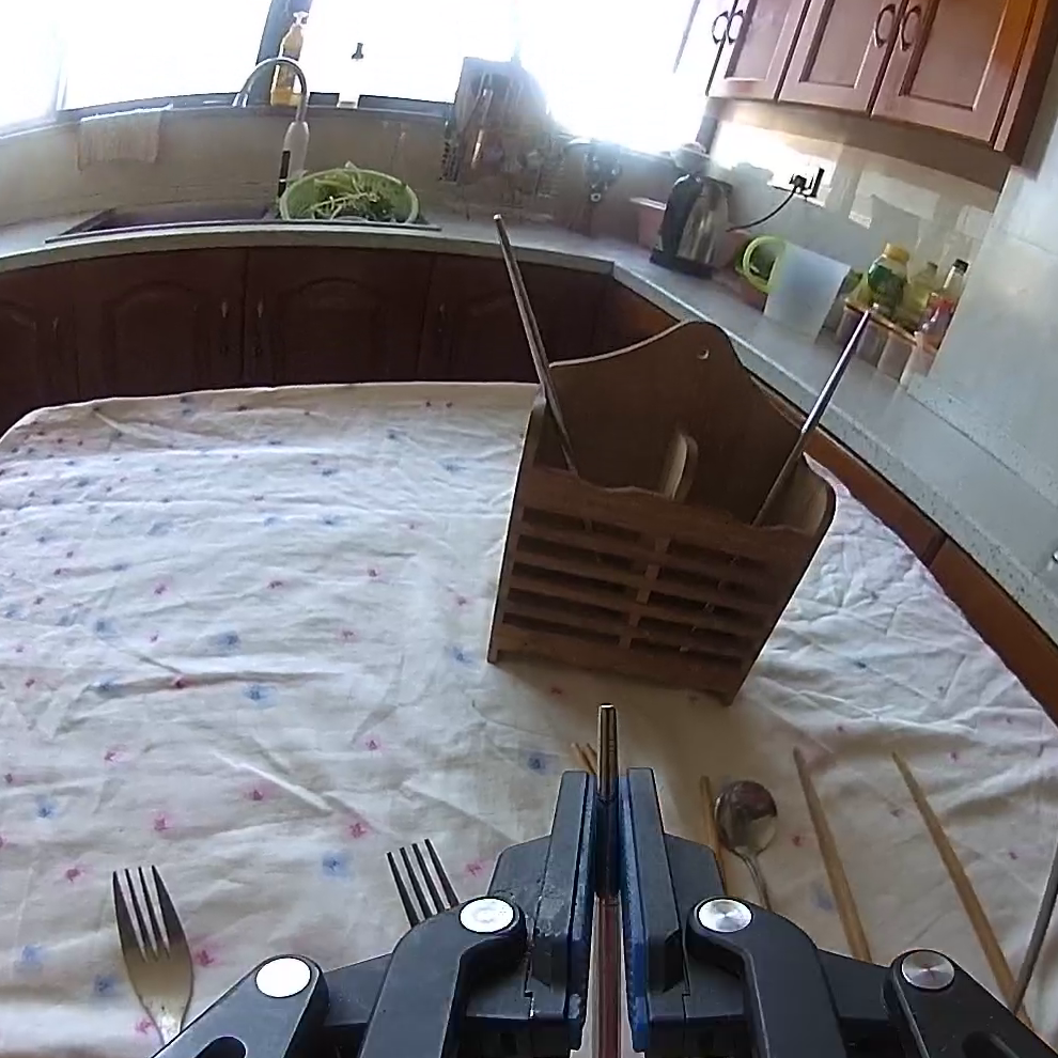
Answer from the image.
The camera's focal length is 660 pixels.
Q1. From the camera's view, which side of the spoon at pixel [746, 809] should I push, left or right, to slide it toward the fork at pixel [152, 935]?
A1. right

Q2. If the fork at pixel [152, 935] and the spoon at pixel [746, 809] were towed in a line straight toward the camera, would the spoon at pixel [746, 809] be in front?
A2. no

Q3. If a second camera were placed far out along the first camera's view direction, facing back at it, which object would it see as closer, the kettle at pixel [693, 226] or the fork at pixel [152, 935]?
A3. the kettle

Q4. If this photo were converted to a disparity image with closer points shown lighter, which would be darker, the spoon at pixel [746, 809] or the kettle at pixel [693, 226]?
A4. the kettle

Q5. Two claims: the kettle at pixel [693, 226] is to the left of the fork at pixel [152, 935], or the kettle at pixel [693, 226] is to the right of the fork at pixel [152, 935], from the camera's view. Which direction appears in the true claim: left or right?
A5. right

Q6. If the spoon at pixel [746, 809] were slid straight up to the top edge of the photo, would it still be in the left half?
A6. no

